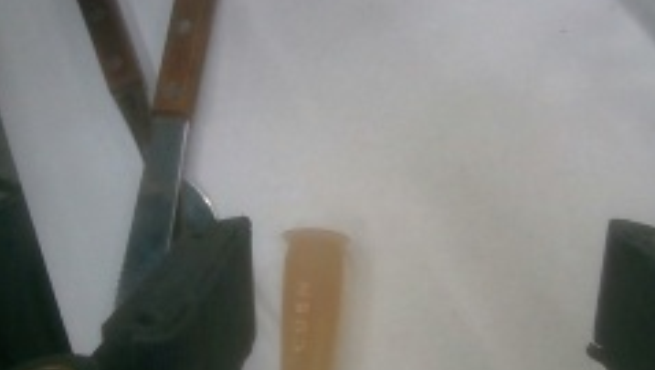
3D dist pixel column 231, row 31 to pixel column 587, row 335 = 168 millimetres
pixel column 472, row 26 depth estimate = 212 millimetres
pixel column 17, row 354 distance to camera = 270 millimetres
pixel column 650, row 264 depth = 81 millimetres
